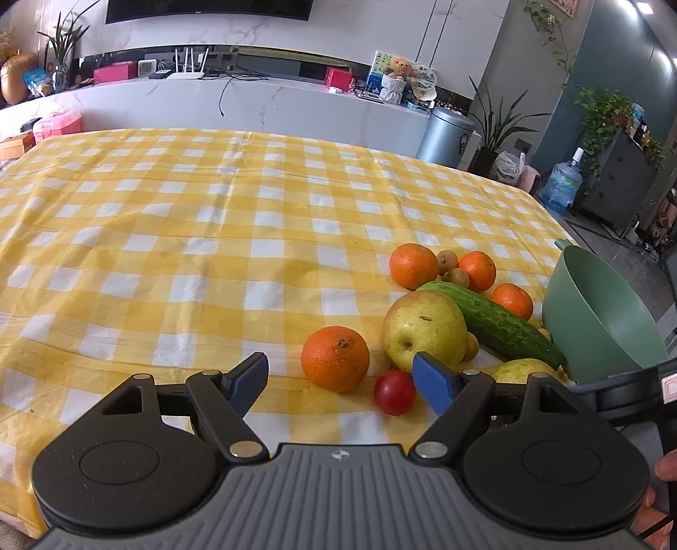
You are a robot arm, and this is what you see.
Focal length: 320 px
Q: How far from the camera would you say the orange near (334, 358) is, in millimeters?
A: It's roughly 188 millimeters from the lens.
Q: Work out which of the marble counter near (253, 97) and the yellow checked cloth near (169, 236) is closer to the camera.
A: The yellow checked cloth is closer to the camera.
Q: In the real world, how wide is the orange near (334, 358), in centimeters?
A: roughly 4.4 centimeters
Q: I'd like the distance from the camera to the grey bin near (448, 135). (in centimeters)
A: Somewhere near 145.8 centimeters.
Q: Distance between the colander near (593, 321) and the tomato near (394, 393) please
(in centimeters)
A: roughly 18.9 centimeters
